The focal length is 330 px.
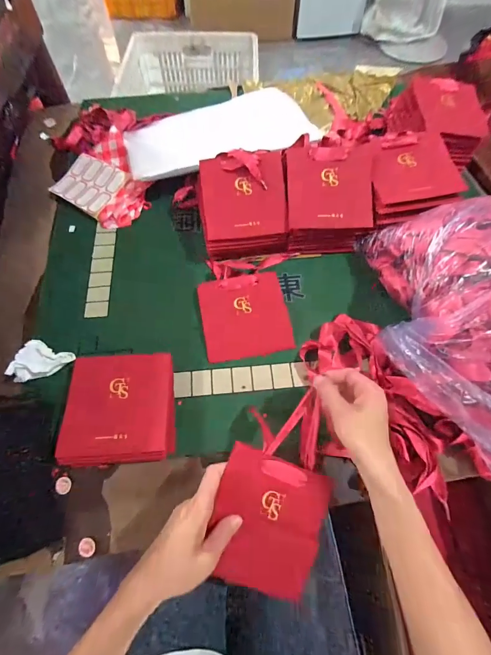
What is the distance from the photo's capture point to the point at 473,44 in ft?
3.579

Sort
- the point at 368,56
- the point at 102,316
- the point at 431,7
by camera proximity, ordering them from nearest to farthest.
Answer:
the point at 102,316
the point at 431,7
the point at 368,56

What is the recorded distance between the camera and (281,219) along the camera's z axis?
1.819ft

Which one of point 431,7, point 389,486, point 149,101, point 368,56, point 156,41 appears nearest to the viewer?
point 389,486

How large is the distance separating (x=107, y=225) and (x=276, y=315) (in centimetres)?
36.8

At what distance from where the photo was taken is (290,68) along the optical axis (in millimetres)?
2018

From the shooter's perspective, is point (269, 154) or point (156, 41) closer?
point (269, 154)

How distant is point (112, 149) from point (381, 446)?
2.348 ft

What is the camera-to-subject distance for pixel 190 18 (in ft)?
6.003

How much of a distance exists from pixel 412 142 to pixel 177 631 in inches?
31.59

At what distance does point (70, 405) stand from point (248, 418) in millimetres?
247

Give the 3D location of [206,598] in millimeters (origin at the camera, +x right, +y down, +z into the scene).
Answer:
(-52, 357, 432)

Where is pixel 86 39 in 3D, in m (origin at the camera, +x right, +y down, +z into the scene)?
(-0.890, -1.602, 1.828)

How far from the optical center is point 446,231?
45.5 cm

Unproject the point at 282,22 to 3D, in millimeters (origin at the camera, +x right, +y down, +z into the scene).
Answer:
(206, -1711, 1838)

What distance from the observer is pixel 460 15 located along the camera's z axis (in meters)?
1.719

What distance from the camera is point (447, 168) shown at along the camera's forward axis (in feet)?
1.787

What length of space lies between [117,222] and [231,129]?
1.042 ft

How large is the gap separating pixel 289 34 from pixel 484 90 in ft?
5.135

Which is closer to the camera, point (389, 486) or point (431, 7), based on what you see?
point (389, 486)

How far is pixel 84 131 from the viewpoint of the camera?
0.726 m

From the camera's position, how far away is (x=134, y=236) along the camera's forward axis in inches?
24.26

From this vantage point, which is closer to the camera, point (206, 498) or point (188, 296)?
point (206, 498)
